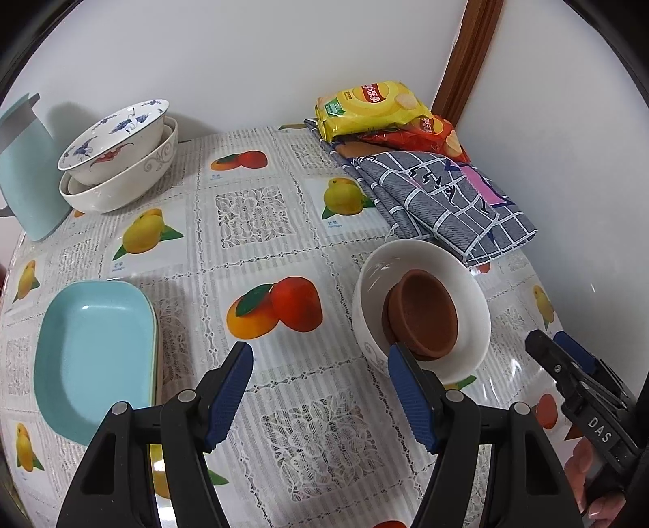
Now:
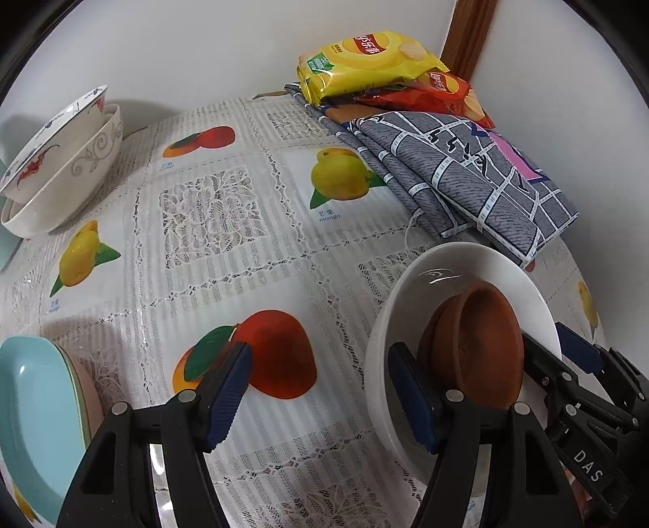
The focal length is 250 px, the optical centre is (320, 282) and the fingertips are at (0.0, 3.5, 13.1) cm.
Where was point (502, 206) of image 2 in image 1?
[451, 221]
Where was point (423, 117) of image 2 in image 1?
[407, 157]
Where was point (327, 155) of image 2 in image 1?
[335, 183]
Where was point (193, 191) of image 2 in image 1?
[241, 198]
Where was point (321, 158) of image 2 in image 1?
[331, 185]
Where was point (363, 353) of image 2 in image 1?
[352, 308]
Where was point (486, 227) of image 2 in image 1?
[438, 235]
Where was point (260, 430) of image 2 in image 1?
[283, 352]
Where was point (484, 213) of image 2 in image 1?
[437, 225]
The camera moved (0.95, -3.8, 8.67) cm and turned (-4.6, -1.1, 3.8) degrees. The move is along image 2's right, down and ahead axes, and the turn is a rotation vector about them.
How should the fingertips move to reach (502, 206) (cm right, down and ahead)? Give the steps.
In image 1: (451, 221)
Lens distortion: too large to triangulate
Estimated depth ≈ 13.0 cm
Right of the camera ≈ 12.3 cm
Down from the camera ≈ -5.1 cm
From the fingertips = (right, down, depth) − fingertips = (12.3, -5.1, 13.0) − (0.0, 3.5, 13.1) = (12.3, -8.6, -0.1) cm
Between the fingers? no
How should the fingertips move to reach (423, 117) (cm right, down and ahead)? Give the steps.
In image 1: (407, 157)
Lens distortion: too large to triangulate
Estimated depth ≈ 19.9 cm
Right of the camera ≈ 10.6 cm
Down from the camera ≈ -16.9 cm
From the fingertips = (right, down, depth) − fingertips = (10.6, -16.9, 19.9) − (0.0, 3.5, 13.1) = (10.6, -20.4, 6.8) cm
Between the fingers? no
